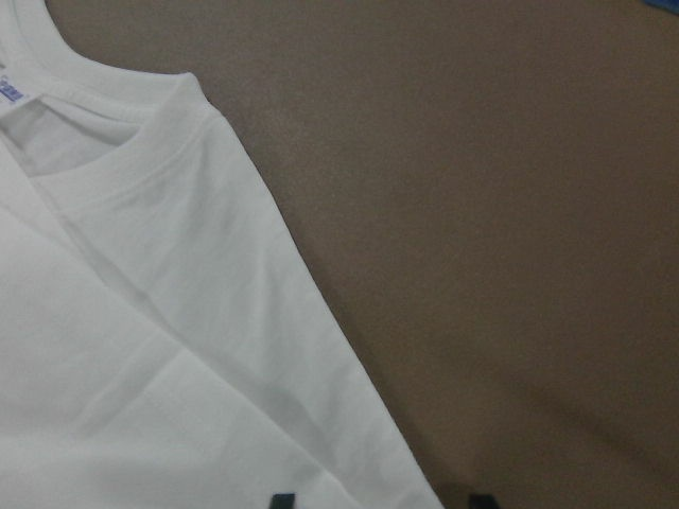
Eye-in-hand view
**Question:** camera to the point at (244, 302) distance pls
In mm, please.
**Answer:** Looks like 183 mm.

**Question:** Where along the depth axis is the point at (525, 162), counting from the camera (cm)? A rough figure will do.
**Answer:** Close to 19 cm.

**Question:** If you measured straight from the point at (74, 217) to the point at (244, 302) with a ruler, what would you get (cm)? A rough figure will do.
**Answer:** That's roughly 9 cm.

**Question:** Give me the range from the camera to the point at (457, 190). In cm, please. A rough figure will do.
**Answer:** Somewhere near 19 cm.

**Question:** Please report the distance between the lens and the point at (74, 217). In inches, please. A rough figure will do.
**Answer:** Roughly 8 in from the viewpoint.

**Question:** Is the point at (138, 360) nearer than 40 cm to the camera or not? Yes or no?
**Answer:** Yes.

